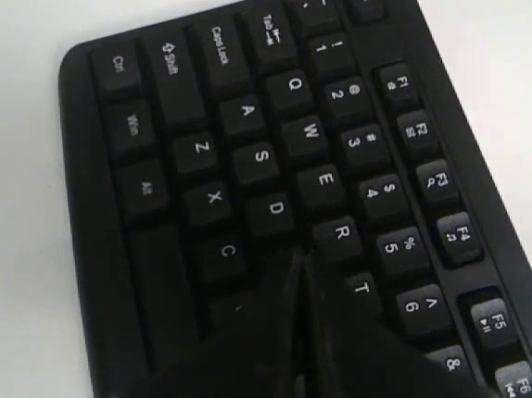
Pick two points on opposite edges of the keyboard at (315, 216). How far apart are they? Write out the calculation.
Actual size ≈ 14.4 cm
Endpoints: (73, 246), (497, 195)
Size in pixels = √((497 - 73)² + (246 - 195)²) = 427 px
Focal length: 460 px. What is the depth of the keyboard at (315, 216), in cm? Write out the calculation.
Distance = focal length · actual size / size in pixels = 460 · 14.4 / 427 = 15.5 cm
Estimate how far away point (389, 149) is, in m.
0.158
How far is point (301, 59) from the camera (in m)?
0.167
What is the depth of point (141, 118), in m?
0.161
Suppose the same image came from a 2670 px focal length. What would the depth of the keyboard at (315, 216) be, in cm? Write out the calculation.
Distance = focal length · actual size / size in pixels = 2670 · 14.4 / 427 = 90.0 cm
